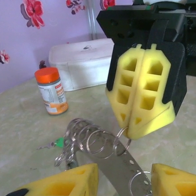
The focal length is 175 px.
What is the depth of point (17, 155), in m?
0.33
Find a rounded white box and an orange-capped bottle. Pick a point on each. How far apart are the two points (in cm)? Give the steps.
Rounded white box: at (84, 60), depth: about 51.2 cm
Orange-capped bottle: at (51, 91), depth: about 39.7 cm
Offset in the image plane: about 11.4 cm
Depth offset = 51.2 - 39.7 = 11.5 cm
Straight-line distance = sqrt(offset in the image plane^2 + depth offset^2) = sqrt(11.4^2 + 11.5^2) = 16.2 cm
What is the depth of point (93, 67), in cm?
52.6
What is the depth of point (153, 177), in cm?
9.0
